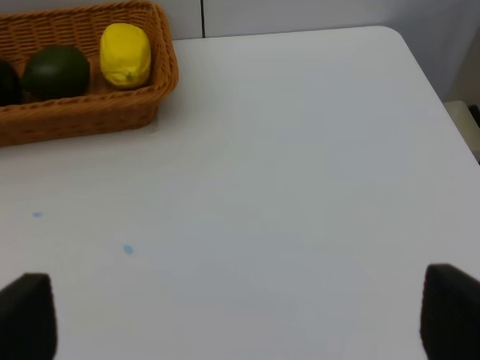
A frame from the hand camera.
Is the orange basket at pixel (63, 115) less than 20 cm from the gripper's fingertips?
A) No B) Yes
A) No
